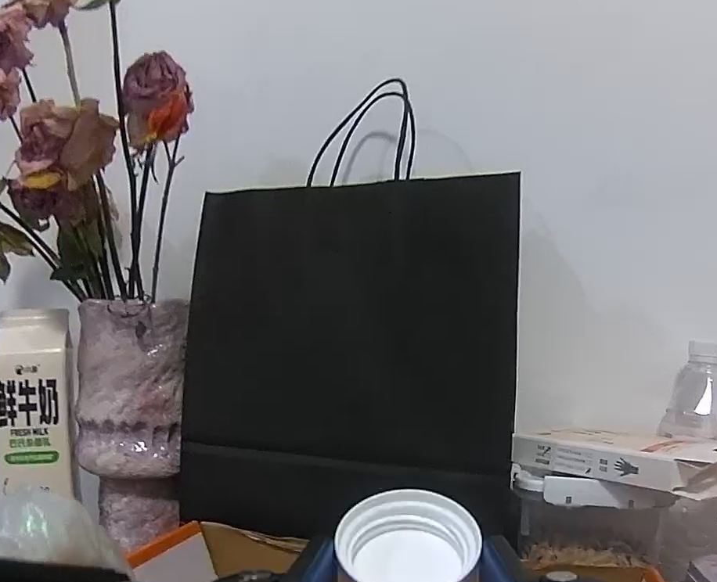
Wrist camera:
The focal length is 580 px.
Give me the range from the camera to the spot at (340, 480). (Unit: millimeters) about 390 mm
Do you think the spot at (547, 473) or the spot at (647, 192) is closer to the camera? the spot at (547, 473)
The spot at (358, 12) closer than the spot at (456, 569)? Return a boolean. false
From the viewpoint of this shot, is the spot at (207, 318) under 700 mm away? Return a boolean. true
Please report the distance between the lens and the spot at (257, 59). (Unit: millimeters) about 586 mm
